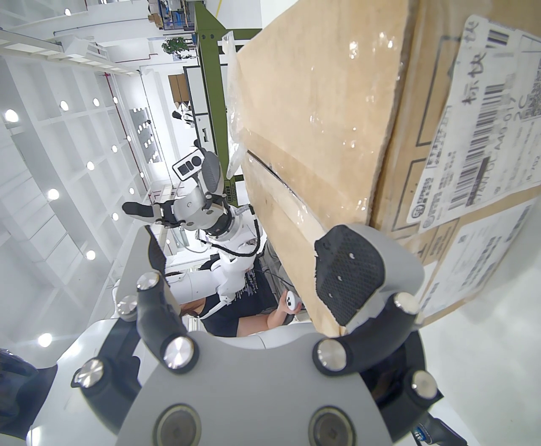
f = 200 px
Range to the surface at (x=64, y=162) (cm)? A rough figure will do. 420
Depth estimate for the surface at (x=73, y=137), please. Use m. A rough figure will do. 4.53
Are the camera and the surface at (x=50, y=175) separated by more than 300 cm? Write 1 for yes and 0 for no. 1
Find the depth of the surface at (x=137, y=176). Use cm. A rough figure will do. 665
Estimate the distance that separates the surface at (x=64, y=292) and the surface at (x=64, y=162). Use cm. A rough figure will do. 276
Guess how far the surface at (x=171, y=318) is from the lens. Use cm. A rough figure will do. 7
